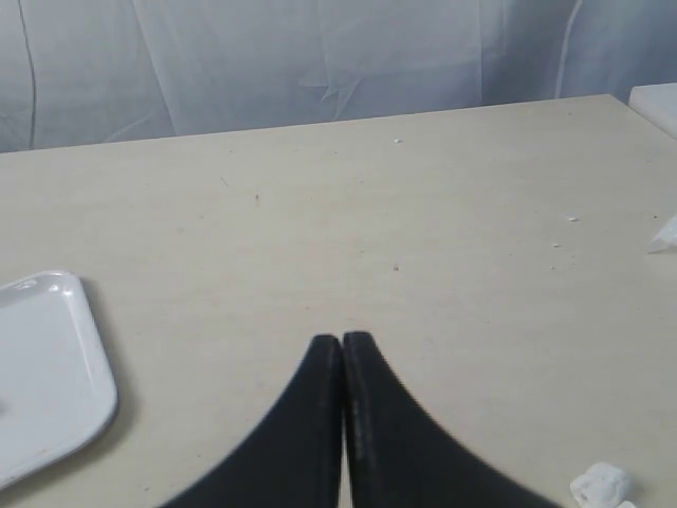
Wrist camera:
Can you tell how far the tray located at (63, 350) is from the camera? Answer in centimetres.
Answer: 36.6
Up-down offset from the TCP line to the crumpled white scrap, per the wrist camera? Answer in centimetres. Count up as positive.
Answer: -12.6
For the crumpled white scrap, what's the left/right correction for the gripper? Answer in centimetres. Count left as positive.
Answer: -12.5
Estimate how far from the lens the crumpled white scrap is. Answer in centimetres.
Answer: 24.9
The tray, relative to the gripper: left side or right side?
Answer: left
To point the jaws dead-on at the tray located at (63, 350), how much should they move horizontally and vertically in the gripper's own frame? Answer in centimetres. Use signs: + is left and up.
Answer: [18.9, -13.2]
